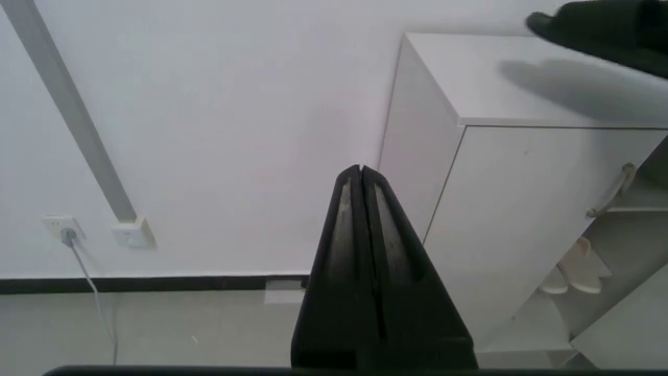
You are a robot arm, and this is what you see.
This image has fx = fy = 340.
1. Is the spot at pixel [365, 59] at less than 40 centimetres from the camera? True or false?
false
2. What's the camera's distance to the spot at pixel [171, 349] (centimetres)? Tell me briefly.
The camera sees the spot at pixel [171, 349] at a depth of 86.8 centimetres.
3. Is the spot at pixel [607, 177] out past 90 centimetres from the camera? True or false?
false
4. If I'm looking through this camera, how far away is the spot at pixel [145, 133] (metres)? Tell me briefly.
In camera coordinates, the spot at pixel [145, 133] has a depth of 0.619 metres.
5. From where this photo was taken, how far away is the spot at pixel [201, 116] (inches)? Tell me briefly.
The spot at pixel [201, 116] has a depth from the camera of 23.8 inches.
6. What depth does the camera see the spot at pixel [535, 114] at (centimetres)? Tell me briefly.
From where the picture was taken, the spot at pixel [535, 114] is about 32.8 centimetres away.
